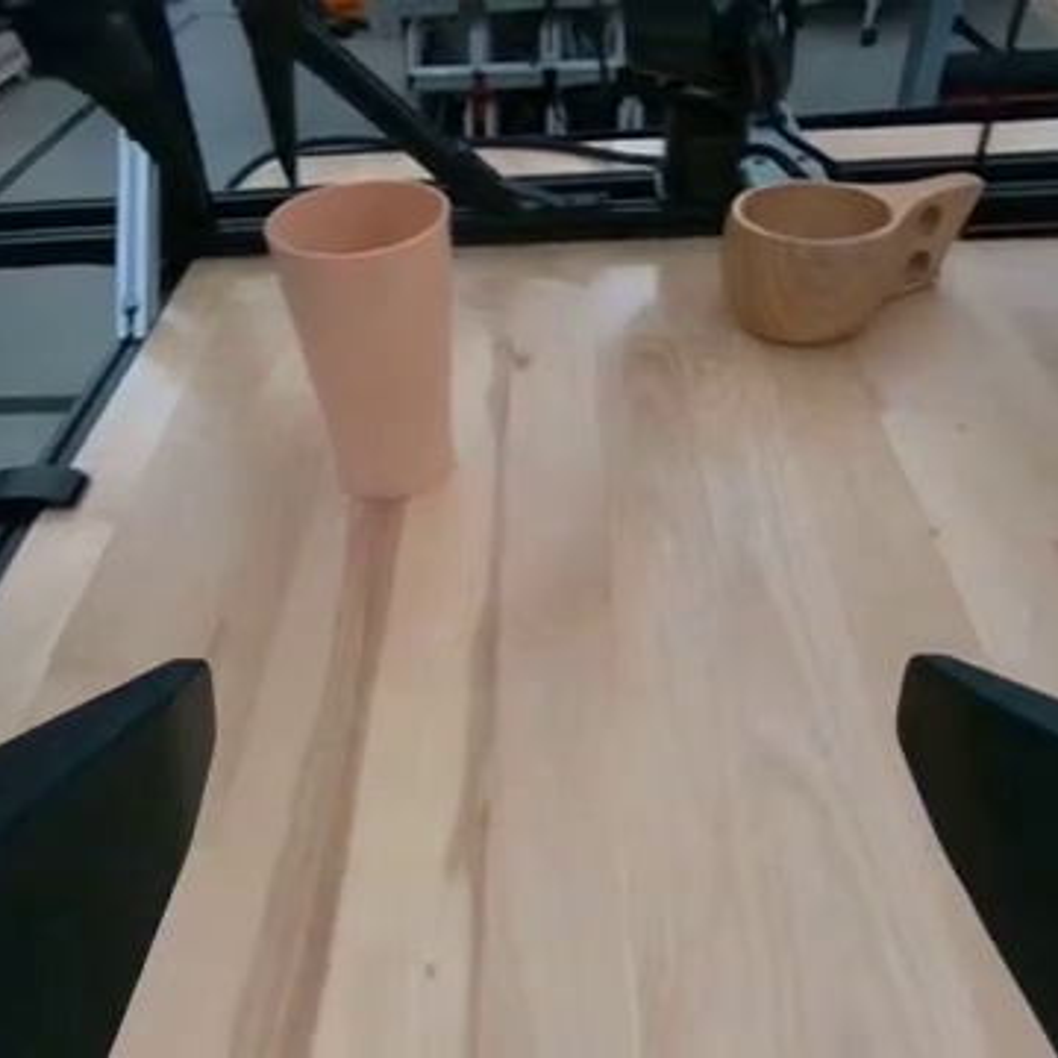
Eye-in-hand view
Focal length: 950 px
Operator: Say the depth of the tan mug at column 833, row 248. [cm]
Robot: I'd estimate 48.7 cm.
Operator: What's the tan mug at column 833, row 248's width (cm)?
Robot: That'd be about 8.3 cm.
